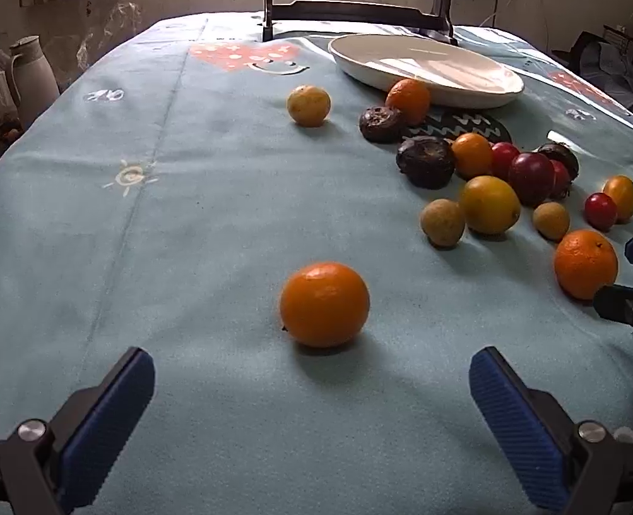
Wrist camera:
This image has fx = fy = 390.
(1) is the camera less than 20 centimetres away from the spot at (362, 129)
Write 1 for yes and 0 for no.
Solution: 0
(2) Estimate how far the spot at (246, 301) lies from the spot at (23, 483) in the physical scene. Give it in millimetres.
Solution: About 146 millimetres.
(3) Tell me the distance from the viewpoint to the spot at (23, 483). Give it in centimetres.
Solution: About 4.7 centimetres.
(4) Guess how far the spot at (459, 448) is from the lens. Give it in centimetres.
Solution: About 12.9 centimetres.
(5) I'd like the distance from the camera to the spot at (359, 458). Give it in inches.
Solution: About 5.1 inches.
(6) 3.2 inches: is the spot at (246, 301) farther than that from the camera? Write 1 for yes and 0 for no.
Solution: 1
